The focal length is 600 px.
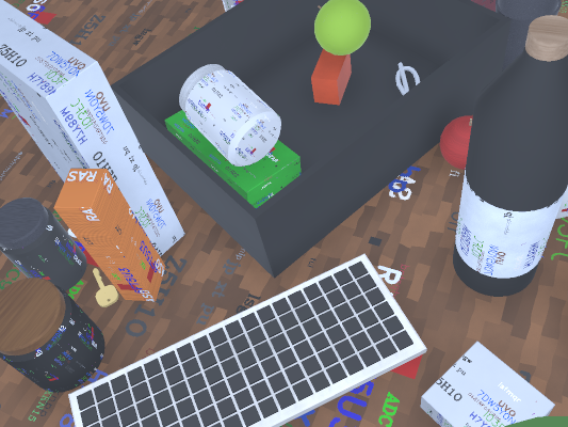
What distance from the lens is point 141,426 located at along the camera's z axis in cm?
60.1

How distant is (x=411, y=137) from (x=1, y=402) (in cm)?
55.7

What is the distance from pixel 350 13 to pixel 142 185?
351 mm

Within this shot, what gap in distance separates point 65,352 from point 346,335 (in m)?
0.287

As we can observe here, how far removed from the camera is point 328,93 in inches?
32.62

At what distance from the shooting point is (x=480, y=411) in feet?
1.781

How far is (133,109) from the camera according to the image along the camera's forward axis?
28.66 inches

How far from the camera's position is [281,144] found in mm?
760

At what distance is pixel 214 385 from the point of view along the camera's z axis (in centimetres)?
61.1

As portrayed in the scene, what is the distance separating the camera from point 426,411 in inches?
22.67

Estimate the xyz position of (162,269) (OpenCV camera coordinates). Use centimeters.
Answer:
(-14.7, 6.7, 71.8)

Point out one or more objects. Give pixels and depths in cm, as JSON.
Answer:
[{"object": "box", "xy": [68, 110], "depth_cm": 53.4}, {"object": "keyboard", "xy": [240, 377], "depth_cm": 61.2}]

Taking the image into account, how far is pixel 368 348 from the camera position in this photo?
610 millimetres

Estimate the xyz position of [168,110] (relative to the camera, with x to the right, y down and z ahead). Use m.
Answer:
(-0.161, -0.144, 0.834)
